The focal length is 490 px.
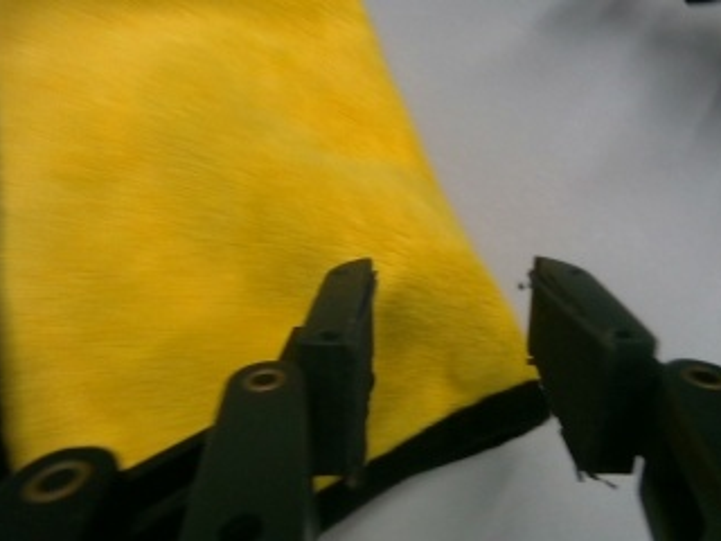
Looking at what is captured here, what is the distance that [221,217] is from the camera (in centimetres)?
15.0

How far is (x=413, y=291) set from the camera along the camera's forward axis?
0.475 ft

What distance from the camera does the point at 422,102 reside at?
0.20m

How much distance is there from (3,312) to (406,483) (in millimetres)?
117

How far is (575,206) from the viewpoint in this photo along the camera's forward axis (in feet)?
0.62

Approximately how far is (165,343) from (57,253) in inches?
1.61

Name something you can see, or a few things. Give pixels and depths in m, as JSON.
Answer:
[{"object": "cloth", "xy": [194, 213], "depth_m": 0.150}]

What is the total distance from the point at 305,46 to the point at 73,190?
0.10 meters

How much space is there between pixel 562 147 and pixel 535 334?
0.14 metres

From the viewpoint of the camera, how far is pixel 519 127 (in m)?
0.21

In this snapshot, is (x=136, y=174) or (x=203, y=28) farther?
(x=203, y=28)

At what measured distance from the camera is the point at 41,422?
12.2cm

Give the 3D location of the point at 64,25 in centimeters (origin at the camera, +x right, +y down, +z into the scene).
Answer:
(-10.0, -8.3, 17.4)

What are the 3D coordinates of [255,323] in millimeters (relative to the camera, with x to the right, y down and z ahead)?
(-28, 15, 138)

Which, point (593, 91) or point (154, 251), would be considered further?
point (593, 91)

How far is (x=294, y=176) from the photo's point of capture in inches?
6.18

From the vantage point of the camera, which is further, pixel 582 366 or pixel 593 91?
pixel 593 91

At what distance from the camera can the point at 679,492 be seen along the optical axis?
62mm
